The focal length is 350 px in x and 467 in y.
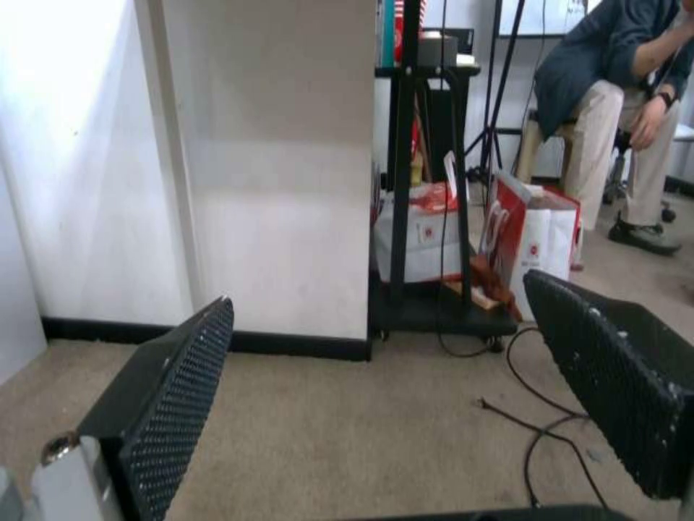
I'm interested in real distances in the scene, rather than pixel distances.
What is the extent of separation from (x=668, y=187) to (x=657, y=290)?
1.83m

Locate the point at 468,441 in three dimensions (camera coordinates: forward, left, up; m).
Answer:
(0.746, -0.255, -0.280)

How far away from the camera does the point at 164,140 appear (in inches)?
27.56

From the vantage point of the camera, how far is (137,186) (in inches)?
33.33

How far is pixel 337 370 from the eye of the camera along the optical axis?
0.91 meters

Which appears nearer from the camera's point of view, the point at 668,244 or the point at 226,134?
the point at 226,134

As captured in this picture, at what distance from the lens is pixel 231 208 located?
2.779 feet

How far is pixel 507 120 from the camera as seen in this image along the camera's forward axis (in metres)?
2.67

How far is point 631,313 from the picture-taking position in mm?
86

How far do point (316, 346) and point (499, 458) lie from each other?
1.535 ft

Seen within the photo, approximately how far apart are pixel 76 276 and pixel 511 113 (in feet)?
9.03

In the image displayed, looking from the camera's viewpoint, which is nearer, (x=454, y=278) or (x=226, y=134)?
(x=226, y=134)

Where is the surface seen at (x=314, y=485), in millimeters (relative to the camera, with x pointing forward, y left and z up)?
(658, 62, -309)

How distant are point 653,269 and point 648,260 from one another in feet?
0.28

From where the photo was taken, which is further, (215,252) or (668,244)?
(668,244)

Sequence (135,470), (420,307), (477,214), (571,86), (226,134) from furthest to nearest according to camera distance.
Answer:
(477,214)
(571,86)
(420,307)
(226,134)
(135,470)

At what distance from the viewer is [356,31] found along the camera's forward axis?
0.73 metres

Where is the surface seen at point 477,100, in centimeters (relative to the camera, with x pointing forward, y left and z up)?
(260.2, -95.6, 91.1)

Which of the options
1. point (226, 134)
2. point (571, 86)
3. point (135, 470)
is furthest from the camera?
point (571, 86)

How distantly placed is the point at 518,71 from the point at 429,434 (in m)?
2.48

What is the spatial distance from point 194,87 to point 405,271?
2.139ft

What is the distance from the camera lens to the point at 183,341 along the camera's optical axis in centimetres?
8.7

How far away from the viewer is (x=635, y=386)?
75 mm
